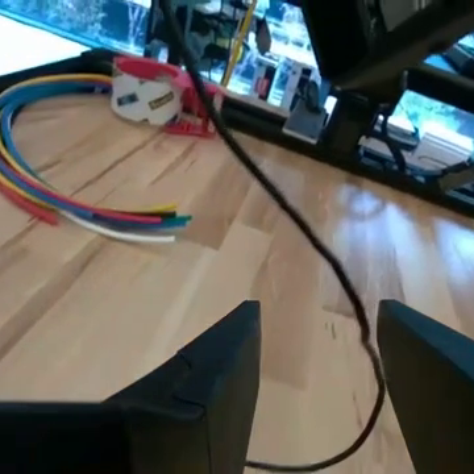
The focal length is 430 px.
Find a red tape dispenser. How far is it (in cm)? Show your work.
Position in the image: (153, 92)
Edge pixels: (113, 82), (204, 108)
Span in the image = sqrt((204 - 113)^2 + (108 - 82)^2) = 95 px
Physical span ≈ 10.9 cm
Distance from the camera = focal length * physical span / span in the image = 430 * 10.9 / 95 = 49.3 cm
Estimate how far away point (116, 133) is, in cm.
46.7
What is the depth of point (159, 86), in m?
0.486
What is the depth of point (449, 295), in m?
0.405
